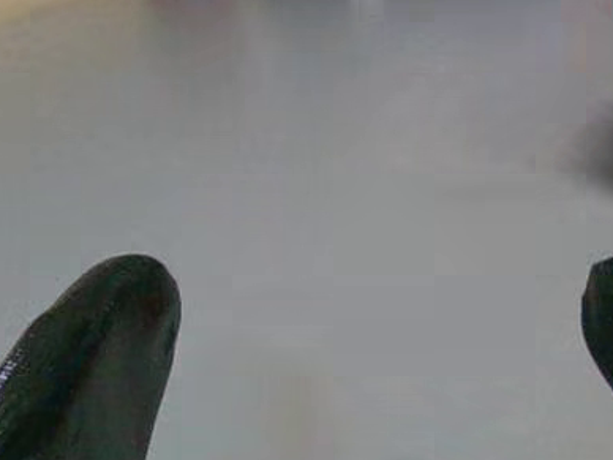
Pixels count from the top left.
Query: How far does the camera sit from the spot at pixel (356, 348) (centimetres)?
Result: 18cm
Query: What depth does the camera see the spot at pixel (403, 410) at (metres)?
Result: 0.16m
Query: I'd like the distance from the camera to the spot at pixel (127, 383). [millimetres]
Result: 79mm
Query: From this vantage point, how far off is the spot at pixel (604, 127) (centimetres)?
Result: 30cm
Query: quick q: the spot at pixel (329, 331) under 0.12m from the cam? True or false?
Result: false
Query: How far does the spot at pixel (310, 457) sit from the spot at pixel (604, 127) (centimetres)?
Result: 23cm
